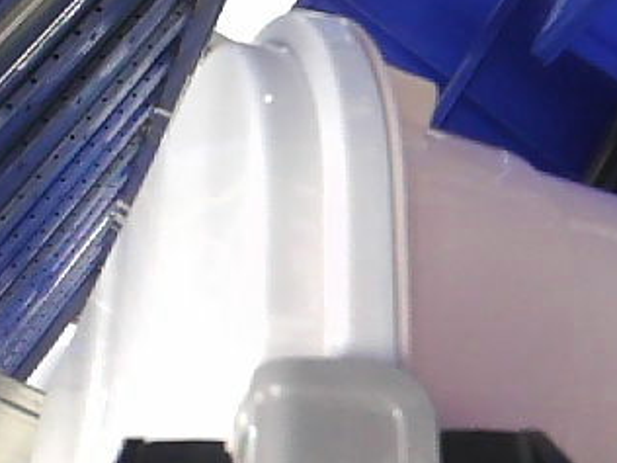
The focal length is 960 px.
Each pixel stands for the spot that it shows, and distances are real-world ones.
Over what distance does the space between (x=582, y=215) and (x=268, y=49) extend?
0.057 meters

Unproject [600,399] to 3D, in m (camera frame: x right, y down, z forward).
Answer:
(0.041, 0.024, 0.137)

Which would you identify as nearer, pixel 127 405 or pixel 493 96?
pixel 127 405

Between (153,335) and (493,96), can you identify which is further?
(493,96)

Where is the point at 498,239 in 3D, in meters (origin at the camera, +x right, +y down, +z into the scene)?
(0.027, 0.001, 0.139)

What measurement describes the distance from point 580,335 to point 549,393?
0.037ft

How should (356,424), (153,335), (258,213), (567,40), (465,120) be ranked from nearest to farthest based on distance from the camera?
(356,424) → (258,213) → (153,335) → (567,40) → (465,120)

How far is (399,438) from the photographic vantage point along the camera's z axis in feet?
0.321

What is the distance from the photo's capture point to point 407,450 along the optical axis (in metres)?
0.097

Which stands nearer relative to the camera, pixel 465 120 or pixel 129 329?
pixel 129 329

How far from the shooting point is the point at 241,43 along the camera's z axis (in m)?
0.164

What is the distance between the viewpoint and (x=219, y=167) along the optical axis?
0.153 meters

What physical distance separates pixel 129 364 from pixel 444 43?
0.803m

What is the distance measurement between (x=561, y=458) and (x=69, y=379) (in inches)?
6.41

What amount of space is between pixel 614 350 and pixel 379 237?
1.65 inches

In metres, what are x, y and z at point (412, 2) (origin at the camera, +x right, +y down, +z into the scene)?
(0.103, -0.224, 0.952)

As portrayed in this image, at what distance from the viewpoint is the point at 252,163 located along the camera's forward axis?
13.9cm

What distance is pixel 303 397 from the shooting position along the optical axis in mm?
98

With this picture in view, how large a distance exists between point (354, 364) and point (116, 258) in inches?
4.97

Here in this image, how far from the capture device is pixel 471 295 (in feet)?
0.429

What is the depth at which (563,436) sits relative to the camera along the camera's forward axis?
13.3 centimetres

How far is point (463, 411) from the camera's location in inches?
4.86

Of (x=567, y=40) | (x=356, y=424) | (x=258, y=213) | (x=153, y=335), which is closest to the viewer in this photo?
(x=356, y=424)
